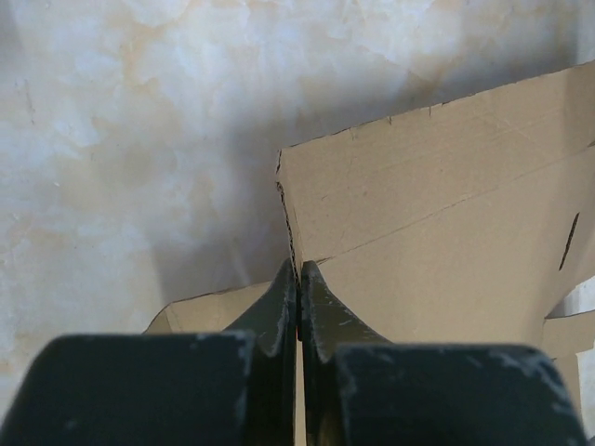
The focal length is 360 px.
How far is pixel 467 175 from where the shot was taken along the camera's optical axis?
219 millimetres

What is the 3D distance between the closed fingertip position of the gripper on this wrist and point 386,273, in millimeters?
81

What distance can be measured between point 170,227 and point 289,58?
0.127 metres

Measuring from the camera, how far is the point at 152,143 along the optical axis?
203mm

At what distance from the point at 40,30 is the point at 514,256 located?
1.072 ft

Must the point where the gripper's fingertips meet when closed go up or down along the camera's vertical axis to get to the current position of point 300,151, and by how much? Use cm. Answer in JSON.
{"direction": "up", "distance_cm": 5.3}

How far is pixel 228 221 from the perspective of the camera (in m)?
0.227

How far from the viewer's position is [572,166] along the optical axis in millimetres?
265

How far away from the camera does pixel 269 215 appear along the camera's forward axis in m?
0.237

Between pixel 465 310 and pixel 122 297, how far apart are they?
23.1 centimetres

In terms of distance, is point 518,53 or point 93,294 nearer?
point 93,294

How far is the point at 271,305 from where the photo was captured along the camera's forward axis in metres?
0.098

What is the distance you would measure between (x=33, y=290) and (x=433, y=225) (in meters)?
0.227

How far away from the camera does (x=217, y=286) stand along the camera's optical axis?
0.230 m

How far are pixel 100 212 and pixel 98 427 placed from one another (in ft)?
0.639

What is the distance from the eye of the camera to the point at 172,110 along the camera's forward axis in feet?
0.671

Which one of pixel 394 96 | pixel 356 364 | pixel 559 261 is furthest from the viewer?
pixel 559 261

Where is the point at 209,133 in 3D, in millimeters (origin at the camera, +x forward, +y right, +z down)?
(214, -55, -53)

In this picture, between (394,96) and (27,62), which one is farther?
(394,96)

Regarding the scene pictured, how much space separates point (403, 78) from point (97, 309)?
25.1cm

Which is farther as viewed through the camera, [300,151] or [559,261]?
[559,261]

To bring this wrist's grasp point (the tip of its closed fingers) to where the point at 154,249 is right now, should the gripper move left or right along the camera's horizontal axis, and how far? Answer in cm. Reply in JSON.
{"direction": "left", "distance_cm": 8.7}

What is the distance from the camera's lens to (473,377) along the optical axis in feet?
0.103

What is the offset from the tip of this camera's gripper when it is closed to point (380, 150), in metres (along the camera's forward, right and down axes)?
(0.038, 0.039, -0.057)

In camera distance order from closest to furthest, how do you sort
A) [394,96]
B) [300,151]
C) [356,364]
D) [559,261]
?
1. [356,364]
2. [300,151]
3. [394,96]
4. [559,261]

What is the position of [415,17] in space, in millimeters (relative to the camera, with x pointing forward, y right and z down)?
(257, 80, -147)

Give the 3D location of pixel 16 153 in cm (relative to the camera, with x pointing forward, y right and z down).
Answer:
(18.0, -14.3, -3.5)
